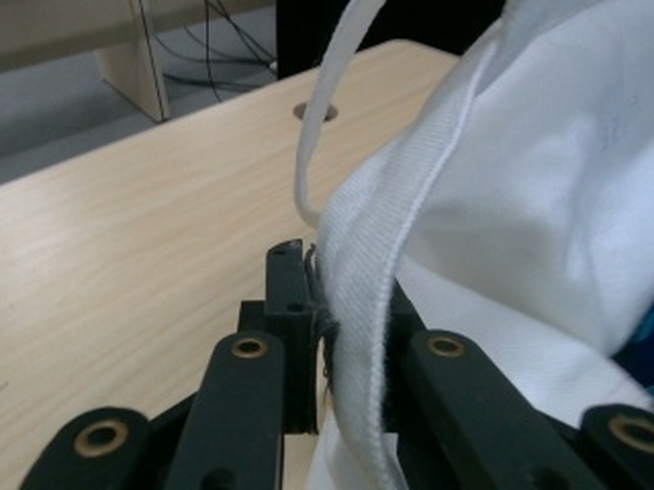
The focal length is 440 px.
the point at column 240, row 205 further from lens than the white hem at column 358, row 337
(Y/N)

Y

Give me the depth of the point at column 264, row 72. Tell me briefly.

About 188.1 centimeters from the camera.

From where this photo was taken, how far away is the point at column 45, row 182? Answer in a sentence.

The depth is 37.7 centimeters.

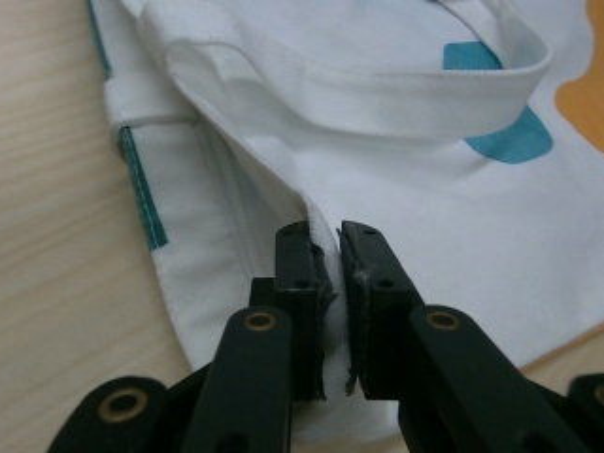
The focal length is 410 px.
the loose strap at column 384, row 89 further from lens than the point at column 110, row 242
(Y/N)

Y

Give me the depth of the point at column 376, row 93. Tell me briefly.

About 18.1 centimeters from the camera.

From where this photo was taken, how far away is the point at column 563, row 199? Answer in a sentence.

The depth is 19.4 centimeters.

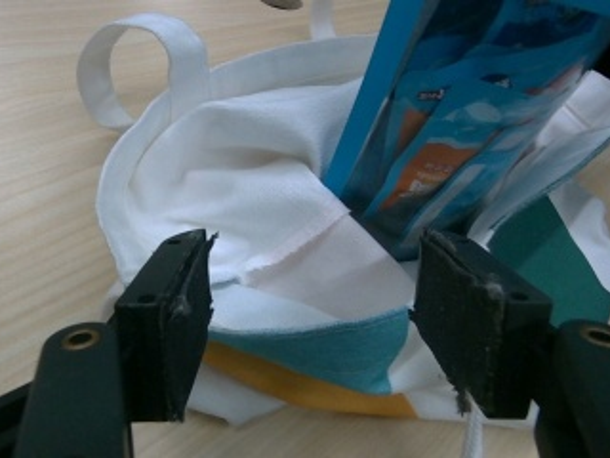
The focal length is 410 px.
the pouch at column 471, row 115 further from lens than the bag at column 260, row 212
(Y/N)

N

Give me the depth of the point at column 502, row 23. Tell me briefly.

About 13.1 centimeters from the camera.

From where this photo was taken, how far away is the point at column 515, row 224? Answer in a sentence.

The depth is 22.4 centimeters.

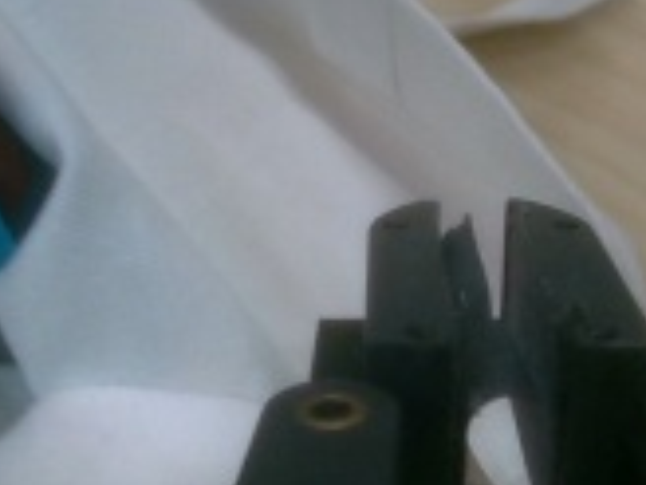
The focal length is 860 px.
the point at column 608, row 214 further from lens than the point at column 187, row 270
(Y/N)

Y

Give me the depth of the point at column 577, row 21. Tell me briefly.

About 23.6 centimeters from the camera.

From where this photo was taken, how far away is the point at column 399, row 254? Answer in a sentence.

The depth is 9.2 centimeters.

